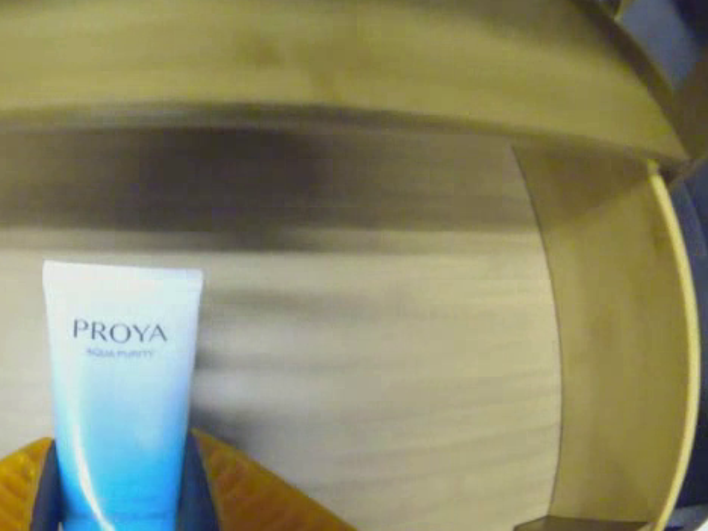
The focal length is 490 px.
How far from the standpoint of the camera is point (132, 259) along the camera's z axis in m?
0.21

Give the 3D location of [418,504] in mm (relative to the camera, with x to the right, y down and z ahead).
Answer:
(46, 129, 212)

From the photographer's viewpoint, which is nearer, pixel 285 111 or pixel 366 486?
pixel 285 111

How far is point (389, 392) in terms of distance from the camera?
22.9cm

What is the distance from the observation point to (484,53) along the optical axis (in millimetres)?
182

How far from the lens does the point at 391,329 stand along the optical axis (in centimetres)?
24.1

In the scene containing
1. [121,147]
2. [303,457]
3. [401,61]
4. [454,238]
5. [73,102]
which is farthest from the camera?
[454,238]

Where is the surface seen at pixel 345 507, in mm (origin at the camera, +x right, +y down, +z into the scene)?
(9, 125, 201)

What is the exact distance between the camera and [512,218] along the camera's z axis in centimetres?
29.4

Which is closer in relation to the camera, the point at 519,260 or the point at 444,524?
the point at 444,524

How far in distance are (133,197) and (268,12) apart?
5.13 inches

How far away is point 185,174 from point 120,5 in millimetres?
117

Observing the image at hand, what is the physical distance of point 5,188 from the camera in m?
0.20

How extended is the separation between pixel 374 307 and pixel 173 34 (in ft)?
0.55

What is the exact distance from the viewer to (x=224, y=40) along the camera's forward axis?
14.0 centimetres

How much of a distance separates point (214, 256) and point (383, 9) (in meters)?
0.15

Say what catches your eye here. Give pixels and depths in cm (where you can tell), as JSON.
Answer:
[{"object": "tube", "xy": [118, 425]}, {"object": "countertop", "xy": [115, 17], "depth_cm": 13.3}]

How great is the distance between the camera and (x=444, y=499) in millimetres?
217
